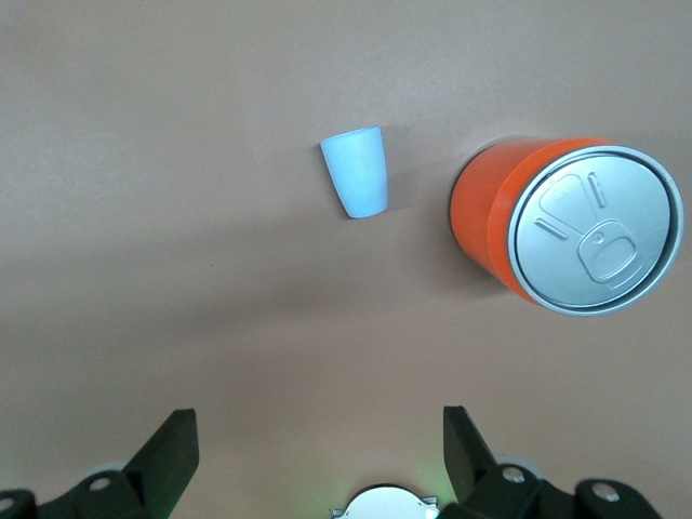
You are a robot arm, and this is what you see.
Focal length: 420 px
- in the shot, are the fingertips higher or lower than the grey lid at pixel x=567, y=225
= lower
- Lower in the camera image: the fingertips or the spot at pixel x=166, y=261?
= the fingertips
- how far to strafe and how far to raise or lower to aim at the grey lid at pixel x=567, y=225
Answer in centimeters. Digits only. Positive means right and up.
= 21.9, 6.6
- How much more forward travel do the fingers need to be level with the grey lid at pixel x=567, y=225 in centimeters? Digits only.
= 23.6
